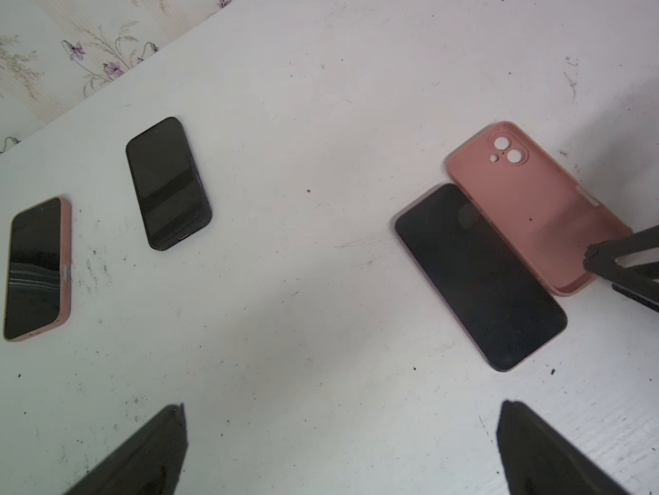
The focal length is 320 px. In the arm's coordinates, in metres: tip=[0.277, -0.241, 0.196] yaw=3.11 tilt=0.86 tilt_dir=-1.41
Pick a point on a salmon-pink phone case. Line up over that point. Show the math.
Salmon-pink phone case: pixel (529, 198)
Going straight down, the gripper lands at: (388, 390)
Offset right in the image ≈ 0.135 m
Offset up in the image ≈ 0.149 m
Image right, in the arm's axes = (cos(yaw), sin(yaw)) = (cos(3.11), sin(3.11)) = (-1.000, 0.032)
Image up, in the arm's axes = (-sin(yaw), cos(yaw)) = (-0.032, -1.000)
Move = offset right × image right + offset up × image up = 0.135 × (-1.000, 0.032) + 0.149 × (-0.032, -1.000) = (-0.140, -0.145) m
Target = tip + move = (0.277, -0.241) + (-0.140, -0.145) = (0.137, -0.386) m
Length of the move = √((-0.140)² + (-0.145)²) = 0.202 m
Lined up before moving (within 0.02 m)? 0.202 ≥ 0.02, so no
